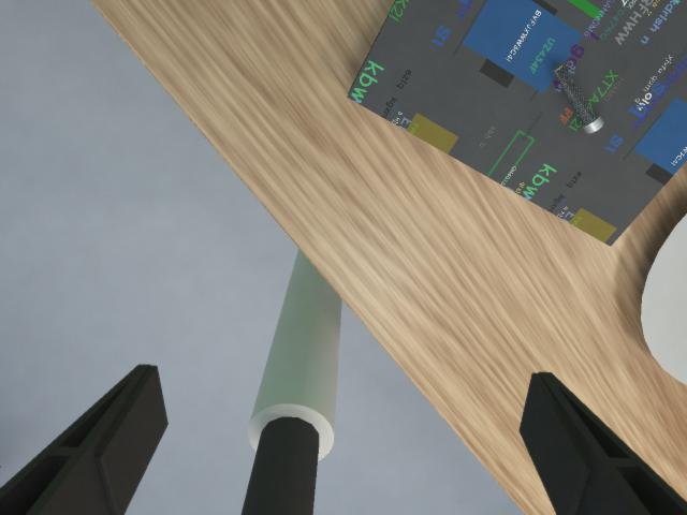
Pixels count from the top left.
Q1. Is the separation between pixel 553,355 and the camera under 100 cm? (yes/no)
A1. yes

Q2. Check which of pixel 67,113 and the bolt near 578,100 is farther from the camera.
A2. pixel 67,113

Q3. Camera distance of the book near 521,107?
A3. ~32.0 cm

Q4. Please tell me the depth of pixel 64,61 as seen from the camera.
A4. ~101.1 cm

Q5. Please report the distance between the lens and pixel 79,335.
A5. ~133.7 cm

